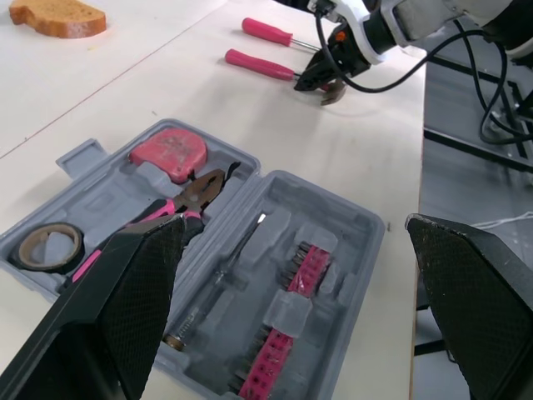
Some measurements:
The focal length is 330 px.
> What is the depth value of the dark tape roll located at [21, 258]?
222mm
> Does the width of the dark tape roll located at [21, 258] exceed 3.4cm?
yep
